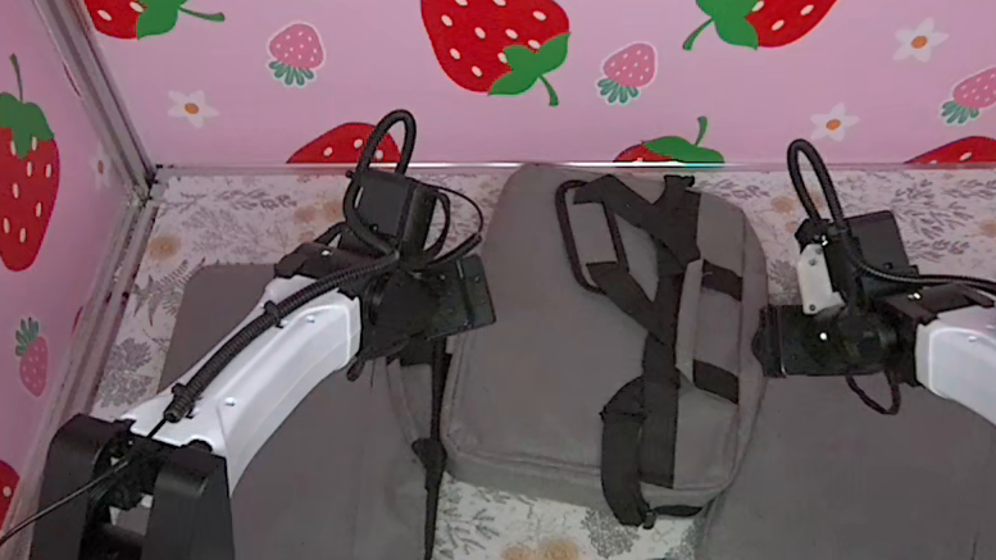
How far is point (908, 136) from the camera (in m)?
1.245
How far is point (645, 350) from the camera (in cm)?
99.1
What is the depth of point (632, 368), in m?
0.984
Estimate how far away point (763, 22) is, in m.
1.109
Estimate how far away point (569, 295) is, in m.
1.038
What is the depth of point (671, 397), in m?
0.955
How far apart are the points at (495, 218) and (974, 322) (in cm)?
58.5
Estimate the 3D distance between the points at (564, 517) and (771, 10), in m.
0.623
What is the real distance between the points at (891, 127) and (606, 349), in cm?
52.6
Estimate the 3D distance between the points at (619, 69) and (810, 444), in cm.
50.6
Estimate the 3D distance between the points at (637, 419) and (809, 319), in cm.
19.6
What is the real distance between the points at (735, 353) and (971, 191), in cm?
45.6
